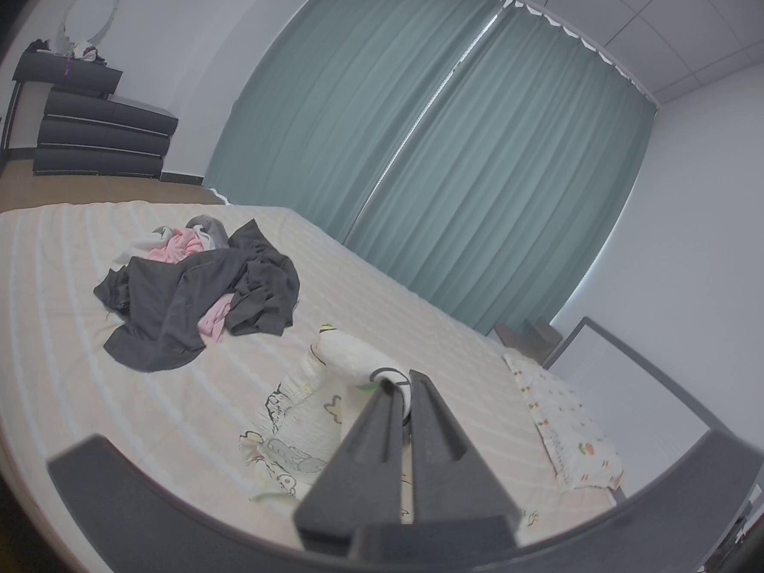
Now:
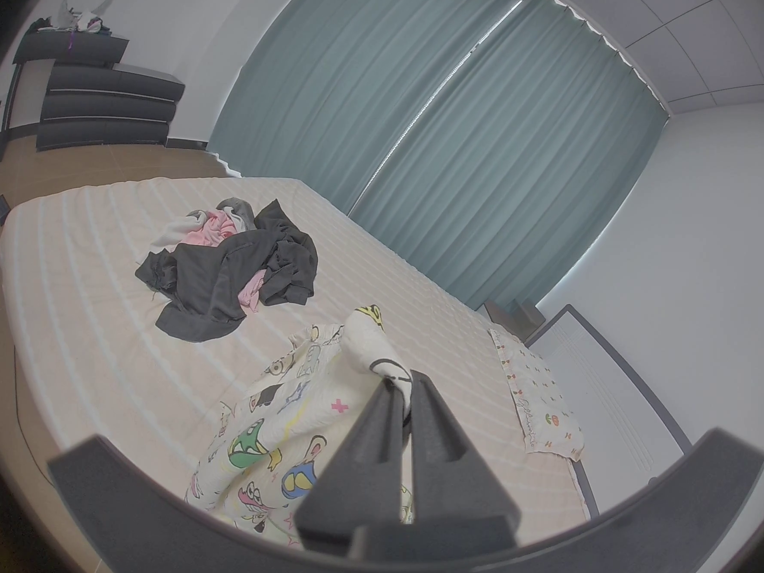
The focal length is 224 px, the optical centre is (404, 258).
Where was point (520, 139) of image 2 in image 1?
[513, 150]
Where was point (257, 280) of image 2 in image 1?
[223, 305]
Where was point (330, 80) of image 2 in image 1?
[318, 109]
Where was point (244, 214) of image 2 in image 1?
[215, 233]
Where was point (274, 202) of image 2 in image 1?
[251, 222]
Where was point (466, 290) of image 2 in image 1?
[473, 314]
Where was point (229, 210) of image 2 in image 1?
[199, 228]
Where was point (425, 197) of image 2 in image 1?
[421, 219]
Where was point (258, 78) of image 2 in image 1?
[250, 111]
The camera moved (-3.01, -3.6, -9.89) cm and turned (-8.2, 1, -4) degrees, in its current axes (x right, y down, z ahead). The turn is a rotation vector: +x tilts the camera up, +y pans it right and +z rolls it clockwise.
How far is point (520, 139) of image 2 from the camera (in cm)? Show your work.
Same point in image 1: (513, 150)
Lens distortion: too large to triangulate
Estimated depth ~ 134.0 cm
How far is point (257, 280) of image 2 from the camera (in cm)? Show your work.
Same point in image 1: (223, 305)
Lens distortion: too large to triangulate
Estimated depth ~ 47.1 cm
